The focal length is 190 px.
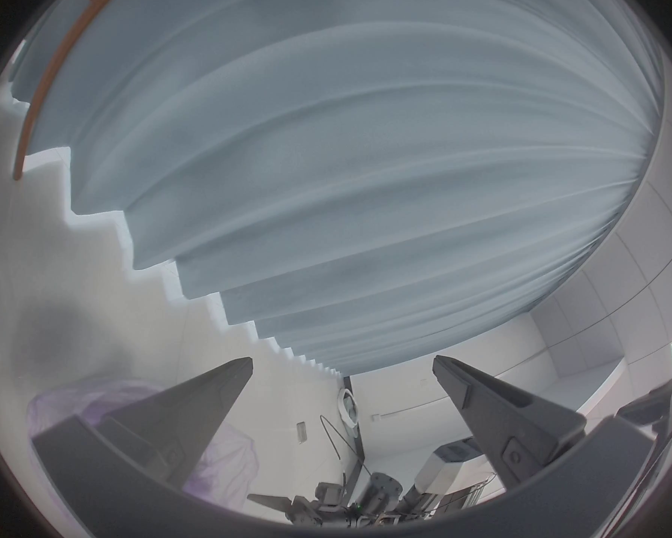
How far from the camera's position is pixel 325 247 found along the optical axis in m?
0.427

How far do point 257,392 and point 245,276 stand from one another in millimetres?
565

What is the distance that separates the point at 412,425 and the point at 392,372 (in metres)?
0.707

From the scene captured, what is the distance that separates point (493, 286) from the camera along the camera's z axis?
840 millimetres

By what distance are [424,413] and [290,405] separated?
1.866 meters

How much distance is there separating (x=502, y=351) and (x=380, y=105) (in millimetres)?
2928

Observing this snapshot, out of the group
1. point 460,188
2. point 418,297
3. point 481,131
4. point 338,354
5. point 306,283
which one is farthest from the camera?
point 338,354

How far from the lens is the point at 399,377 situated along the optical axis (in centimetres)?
212.1

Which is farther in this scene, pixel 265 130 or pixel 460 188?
pixel 460 188

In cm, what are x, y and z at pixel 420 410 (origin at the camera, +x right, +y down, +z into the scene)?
(98.9, 168.8, 187.0)

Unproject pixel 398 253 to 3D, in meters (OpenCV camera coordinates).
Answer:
(0.189, -0.048, 0.570)

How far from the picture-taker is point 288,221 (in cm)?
42.8

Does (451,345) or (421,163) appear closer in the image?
(421,163)

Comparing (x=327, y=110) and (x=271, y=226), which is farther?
(x=271, y=226)

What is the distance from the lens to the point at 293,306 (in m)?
0.612

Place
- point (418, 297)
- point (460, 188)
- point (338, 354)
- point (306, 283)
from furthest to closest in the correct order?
point (338, 354) > point (418, 297) > point (306, 283) > point (460, 188)

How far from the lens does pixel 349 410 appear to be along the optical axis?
180.4cm

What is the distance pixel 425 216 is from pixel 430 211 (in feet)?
0.061

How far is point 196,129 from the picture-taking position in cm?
21.9

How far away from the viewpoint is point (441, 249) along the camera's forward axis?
55.7cm

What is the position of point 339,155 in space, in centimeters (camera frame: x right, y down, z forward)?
(0.4, -17.7, 27.7)

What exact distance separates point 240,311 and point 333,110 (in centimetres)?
63.9

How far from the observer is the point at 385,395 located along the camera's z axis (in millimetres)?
2053
